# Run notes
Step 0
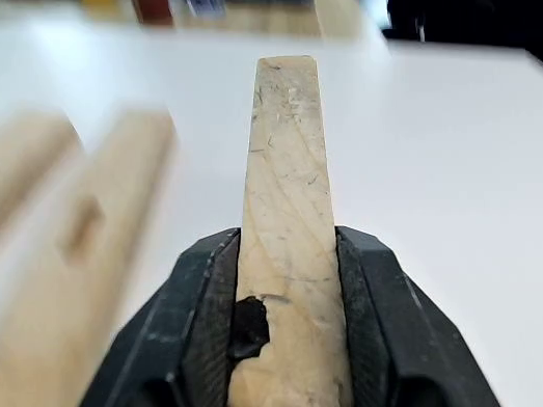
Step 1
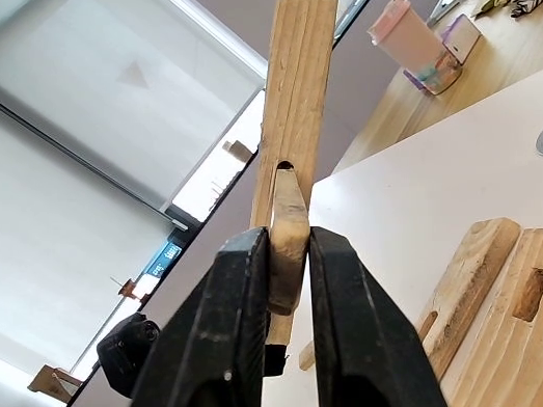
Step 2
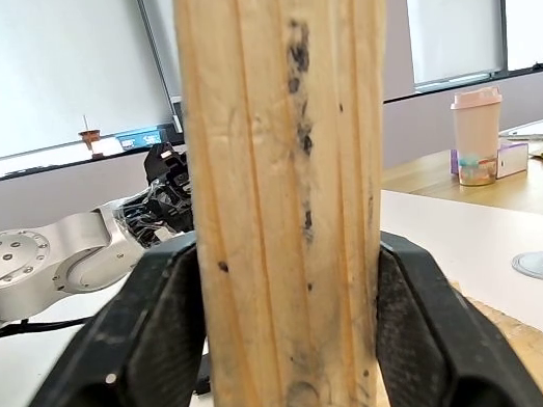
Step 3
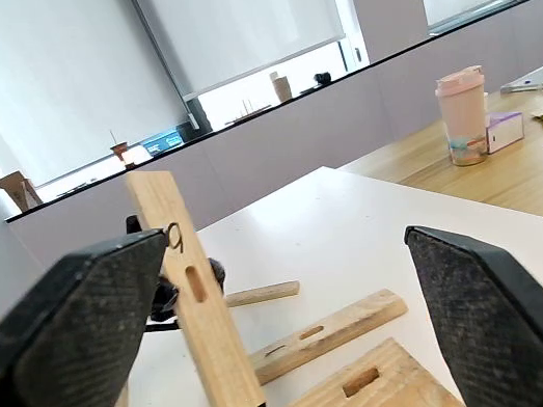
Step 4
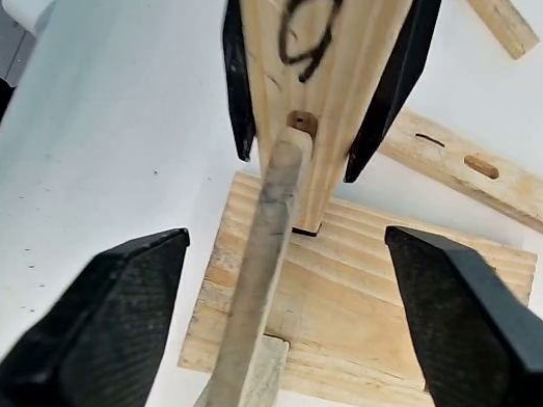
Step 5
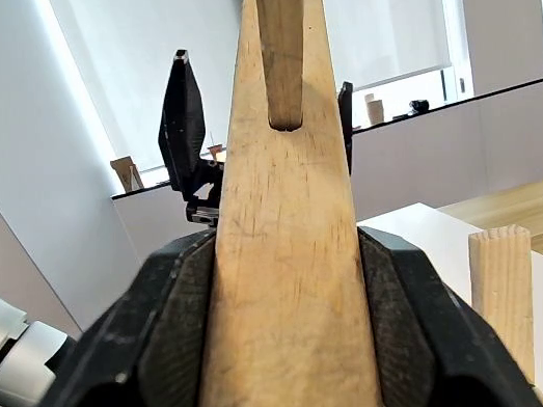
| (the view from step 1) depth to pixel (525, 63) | 417 millimetres |
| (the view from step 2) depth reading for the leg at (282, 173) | 64 millimetres |
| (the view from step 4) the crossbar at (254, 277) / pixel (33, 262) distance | 232 millimetres |
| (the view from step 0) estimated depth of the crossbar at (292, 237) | 91 millimetres |
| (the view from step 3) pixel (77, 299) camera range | 61 millimetres |
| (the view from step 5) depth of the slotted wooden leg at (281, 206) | 94 millimetres |
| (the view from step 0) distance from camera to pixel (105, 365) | 56 millimetres |
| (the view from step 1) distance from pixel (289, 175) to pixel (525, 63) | 471 millimetres |
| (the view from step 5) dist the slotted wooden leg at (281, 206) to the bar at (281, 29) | 49 millimetres |
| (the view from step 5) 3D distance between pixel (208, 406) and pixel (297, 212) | 54 millimetres |
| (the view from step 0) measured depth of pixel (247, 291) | 80 millimetres |
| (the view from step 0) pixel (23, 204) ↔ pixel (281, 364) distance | 186 millimetres |
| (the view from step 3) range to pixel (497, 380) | 59 millimetres |
